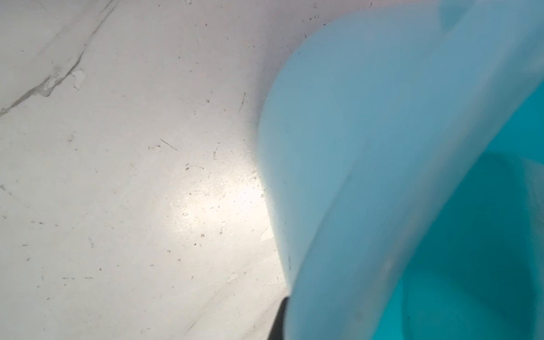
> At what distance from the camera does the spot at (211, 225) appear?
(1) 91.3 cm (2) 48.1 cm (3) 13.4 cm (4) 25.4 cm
(4) 25.4 cm
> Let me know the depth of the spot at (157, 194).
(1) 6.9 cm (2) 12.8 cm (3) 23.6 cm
(3) 23.6 cm
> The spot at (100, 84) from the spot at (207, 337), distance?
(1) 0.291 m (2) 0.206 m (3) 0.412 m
(2) 0.206 m
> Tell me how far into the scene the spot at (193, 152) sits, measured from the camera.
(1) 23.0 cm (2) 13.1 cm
(1) 23.0 cm
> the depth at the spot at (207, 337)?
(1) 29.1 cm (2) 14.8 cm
(1) 29.1 cm
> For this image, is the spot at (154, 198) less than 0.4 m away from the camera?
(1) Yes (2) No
(1) Yes
